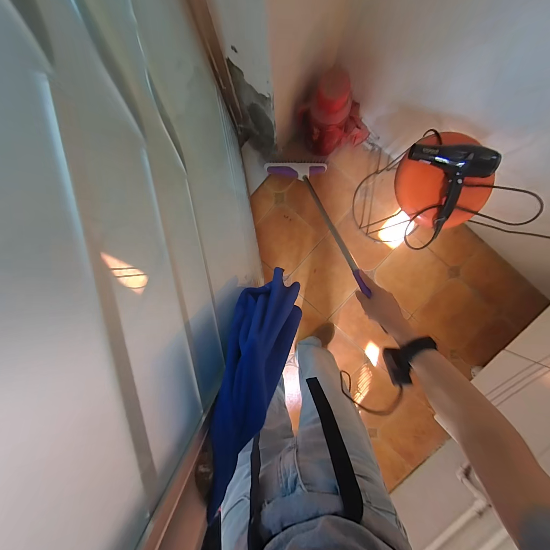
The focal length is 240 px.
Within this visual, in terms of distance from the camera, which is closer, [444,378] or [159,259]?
[159,259]

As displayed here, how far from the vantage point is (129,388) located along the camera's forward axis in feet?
0.54

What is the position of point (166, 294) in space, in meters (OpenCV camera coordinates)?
(-0.111, 0.020, 0.244)

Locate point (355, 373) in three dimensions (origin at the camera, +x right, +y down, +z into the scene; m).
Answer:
(0.424, 0.522, 1.260)

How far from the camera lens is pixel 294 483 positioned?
1.284 feet

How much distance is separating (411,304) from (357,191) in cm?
62.0

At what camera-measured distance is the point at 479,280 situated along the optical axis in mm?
1168

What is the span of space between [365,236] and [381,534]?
105.5 cm

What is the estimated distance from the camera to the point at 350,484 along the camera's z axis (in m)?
0.38

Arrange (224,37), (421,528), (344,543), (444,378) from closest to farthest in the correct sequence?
(344,543)
(444,378)
(224,37)
(421,528)

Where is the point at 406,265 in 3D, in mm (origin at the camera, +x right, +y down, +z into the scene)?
(642, -46, 1165)

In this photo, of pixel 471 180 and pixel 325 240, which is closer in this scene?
pixel 471 180

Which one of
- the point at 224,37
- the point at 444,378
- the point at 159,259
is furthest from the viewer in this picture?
the point at 224,37

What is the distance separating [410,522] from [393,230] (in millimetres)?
1367

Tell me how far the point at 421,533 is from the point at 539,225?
1.43 meters

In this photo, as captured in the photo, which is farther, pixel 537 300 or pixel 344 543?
pixel 537 300

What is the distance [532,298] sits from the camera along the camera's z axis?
112.8 cm

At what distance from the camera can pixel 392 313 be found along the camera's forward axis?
1.574ft

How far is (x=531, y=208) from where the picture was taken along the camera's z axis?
751 mm

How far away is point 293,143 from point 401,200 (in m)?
0.65

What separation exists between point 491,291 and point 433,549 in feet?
3.67

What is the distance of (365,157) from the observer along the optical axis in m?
1.15

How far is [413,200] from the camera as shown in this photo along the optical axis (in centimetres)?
74.8
